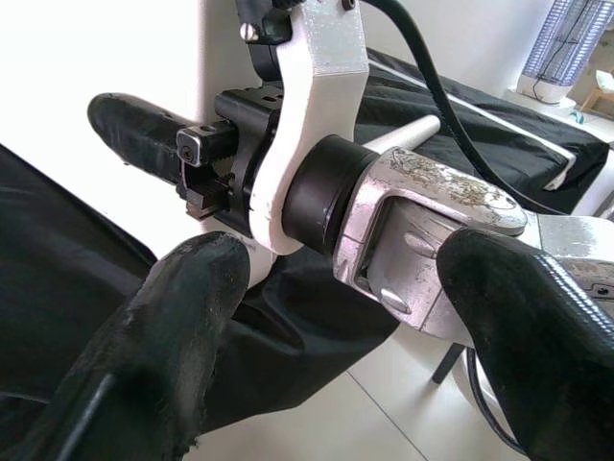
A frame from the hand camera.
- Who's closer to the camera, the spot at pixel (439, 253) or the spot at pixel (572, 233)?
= spot at pixel (439, 253)
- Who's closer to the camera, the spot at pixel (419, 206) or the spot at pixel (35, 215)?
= spot at pixel (419, 206)
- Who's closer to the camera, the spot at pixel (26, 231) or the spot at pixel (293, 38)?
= spot at pixel (293, 38)
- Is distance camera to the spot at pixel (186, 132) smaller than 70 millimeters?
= no
